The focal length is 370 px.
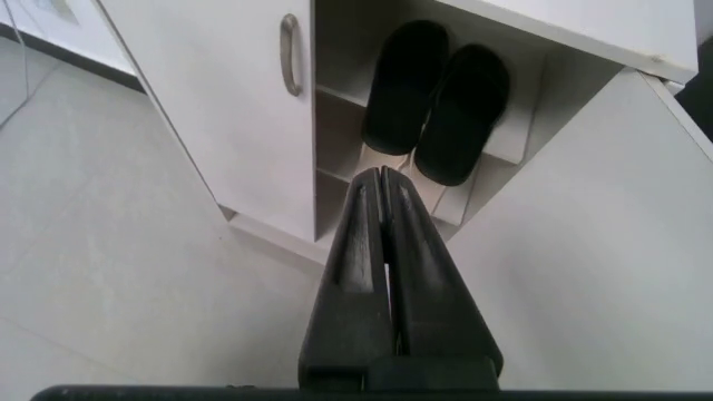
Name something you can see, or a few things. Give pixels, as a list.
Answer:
- black slippers [439, 100]

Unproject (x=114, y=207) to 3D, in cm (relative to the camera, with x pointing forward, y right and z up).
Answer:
(107.8, -72.0, -2.4)

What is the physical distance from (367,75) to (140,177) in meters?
0.896

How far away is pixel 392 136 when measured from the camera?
0.500m

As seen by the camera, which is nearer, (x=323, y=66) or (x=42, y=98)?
(x=323, y=66)

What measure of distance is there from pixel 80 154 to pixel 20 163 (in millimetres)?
187

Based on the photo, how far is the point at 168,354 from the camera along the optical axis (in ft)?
3.093

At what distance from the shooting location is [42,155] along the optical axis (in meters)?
1.161

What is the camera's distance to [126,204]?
1.083m

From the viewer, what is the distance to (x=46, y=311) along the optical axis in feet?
3.256

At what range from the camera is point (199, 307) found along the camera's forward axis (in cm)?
96.7

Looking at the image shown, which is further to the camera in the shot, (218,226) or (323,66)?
(218,226)

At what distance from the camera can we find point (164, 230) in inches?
41.30

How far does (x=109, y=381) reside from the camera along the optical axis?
0.900 m

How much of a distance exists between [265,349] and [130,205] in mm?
594

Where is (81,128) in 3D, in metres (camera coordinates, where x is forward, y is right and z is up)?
(1.191, -0.904, 0.236)

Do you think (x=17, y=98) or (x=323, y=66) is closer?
(x=323, y=66)
